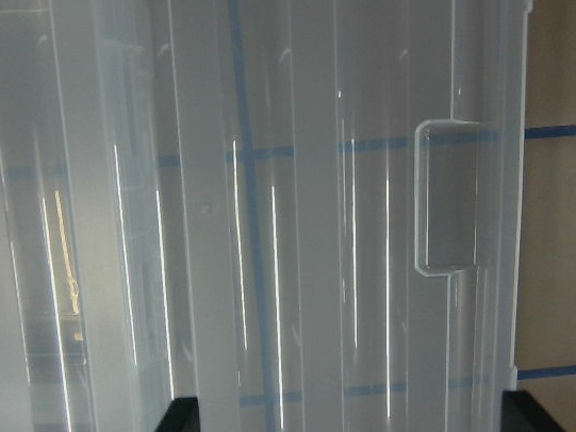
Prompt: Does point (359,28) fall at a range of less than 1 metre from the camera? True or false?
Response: true

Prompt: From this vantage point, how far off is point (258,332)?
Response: Around 0.470 metres.

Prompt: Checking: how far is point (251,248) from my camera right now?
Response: Depth: 0.458 metres.

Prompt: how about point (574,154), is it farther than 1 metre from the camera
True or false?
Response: false

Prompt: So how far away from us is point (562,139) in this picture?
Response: 0.447 metres, roughly.

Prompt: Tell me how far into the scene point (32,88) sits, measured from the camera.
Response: The depth is 0.426 metres.

